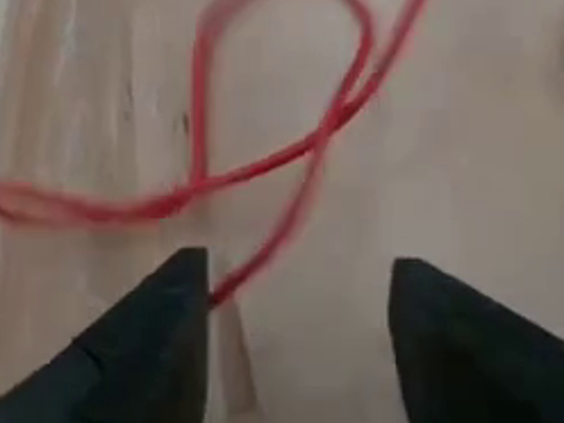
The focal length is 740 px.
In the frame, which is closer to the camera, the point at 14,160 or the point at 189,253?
the point at 189,253

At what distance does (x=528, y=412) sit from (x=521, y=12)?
0.09m

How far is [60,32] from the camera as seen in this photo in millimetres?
168

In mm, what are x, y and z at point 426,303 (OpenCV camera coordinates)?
(17, 11, 91)

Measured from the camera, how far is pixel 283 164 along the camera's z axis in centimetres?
13.5

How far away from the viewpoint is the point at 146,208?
0.457ft

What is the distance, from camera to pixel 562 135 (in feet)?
0.40

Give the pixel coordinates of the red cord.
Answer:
[287, 135]

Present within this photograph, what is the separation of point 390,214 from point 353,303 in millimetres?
16

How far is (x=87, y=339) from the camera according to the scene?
0.246 feet

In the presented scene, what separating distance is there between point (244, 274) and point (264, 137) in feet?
0.09

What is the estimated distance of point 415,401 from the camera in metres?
0.10

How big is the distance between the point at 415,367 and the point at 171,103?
0.258 feet

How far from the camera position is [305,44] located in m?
0.15

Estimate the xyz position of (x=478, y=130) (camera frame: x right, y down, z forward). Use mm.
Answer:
(33, -14, 127)

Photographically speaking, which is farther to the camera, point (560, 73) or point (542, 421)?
point (560, 73)

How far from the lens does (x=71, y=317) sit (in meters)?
0.13

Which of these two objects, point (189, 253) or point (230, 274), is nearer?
point (189, 253)
